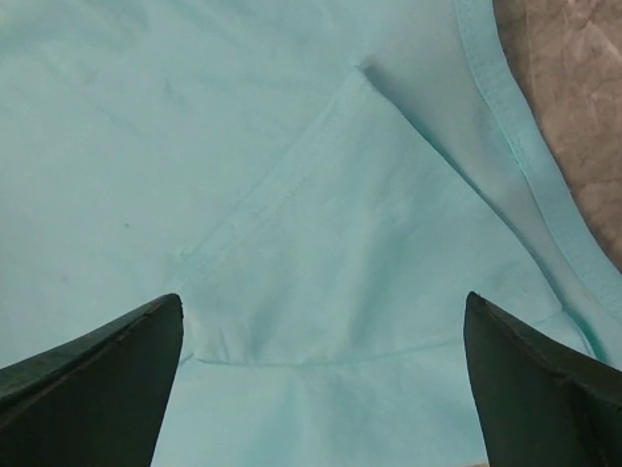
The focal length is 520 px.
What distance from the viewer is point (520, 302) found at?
22.9 centimetres

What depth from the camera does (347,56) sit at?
23.7 centimetres

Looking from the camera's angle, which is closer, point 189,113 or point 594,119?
point 594,119

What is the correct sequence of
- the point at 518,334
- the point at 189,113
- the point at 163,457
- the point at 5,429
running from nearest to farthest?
1. the point at 5,429
2. the point at 518,334
3. the point at 189,113
4. the point at 163,457

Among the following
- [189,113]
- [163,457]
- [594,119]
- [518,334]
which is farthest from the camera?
[163,457]

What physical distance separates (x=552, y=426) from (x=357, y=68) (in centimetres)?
18.8

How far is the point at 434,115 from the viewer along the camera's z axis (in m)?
0.228

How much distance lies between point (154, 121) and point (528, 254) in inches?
7.89

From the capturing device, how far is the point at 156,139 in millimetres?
283

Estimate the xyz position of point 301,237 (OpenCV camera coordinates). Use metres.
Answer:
(-0.005, 0.002, 0.263)

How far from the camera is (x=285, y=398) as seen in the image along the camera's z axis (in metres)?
0.286

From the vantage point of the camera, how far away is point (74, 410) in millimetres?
91

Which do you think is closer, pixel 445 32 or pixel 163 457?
pixel 445 32

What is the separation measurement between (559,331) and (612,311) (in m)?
0.023

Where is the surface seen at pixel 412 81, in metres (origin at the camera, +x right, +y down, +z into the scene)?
(0.045, -0.067, 0.229)

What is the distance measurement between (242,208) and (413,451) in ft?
0.506

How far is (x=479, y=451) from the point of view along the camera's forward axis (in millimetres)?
250

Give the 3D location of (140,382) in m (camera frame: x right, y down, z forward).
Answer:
(-0.039, 0.034, 0.119)

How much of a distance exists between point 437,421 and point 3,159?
29.6cm

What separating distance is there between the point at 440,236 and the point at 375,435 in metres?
0.113

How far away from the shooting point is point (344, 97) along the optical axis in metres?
0.241

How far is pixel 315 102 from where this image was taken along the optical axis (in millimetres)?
247
